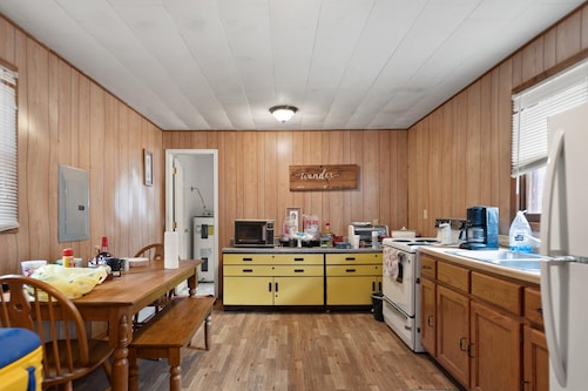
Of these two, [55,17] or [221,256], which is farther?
[221,256]

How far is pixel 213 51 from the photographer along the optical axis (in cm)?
261

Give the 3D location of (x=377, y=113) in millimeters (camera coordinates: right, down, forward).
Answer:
(957, -940, 4251)

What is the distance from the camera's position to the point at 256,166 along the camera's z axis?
4.93 metres

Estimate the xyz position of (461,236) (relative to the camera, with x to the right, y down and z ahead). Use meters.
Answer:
(1.38, 0.34, 3.01)

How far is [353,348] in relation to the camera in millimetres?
3125

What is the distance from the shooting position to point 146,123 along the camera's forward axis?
440 centimetres

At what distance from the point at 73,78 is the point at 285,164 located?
269 centimetres

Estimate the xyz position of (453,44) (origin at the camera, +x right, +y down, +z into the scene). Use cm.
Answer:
(110, -104, 258)

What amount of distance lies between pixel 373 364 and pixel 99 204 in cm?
271

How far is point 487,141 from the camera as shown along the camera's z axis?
10.0 ft

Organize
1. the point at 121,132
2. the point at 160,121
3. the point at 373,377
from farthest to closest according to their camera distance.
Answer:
1. the point at 160,121
2. the point at 121,132
3. the point at 373,377

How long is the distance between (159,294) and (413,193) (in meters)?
3.63

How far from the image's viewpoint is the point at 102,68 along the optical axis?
2908mm

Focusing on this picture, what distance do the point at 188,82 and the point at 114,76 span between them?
606 millimetres

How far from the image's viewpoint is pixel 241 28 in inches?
91.4

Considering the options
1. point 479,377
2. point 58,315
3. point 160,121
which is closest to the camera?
point 58,315

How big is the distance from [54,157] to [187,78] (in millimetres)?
1213

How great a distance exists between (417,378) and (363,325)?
1.25m

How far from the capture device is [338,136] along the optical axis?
499cm

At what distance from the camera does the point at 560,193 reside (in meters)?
1.22

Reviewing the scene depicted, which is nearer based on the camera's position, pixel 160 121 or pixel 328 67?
pixel 328 67
